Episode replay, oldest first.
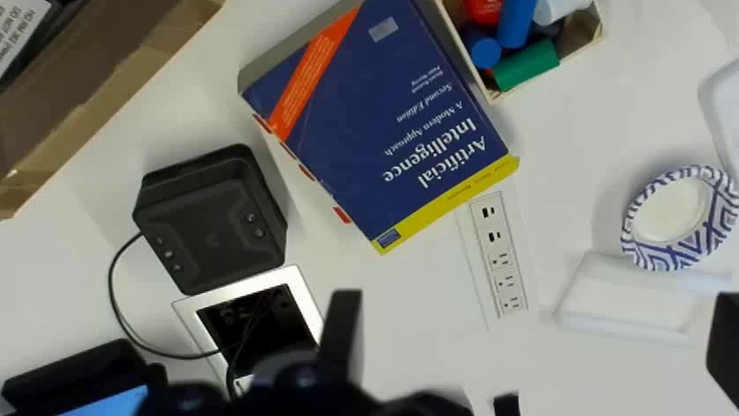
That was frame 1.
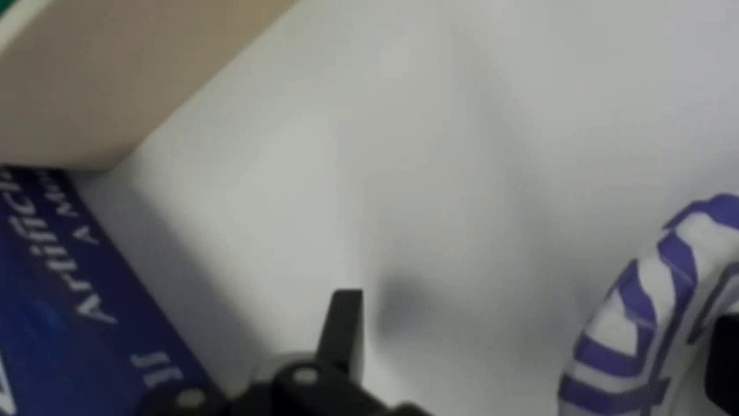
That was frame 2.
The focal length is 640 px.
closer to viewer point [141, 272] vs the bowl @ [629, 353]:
The bowl @ [629, 353]
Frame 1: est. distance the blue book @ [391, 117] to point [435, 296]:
11.0 inches
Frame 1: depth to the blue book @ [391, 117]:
25.6 inches
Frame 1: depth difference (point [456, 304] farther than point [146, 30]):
14.0 inches
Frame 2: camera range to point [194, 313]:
7.3 inches
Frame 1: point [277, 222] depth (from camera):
27.6 inches
